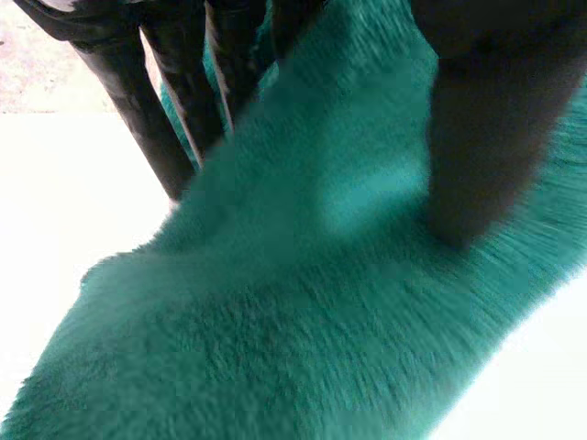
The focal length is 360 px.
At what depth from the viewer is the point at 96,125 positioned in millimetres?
499

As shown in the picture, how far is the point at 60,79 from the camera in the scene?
1.852 feet

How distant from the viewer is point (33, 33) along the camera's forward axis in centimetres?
53.0

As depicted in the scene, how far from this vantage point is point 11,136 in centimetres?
42.0

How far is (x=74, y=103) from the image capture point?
585 millimetres

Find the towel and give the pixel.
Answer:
(302, 302)

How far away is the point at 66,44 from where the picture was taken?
0.550 metres
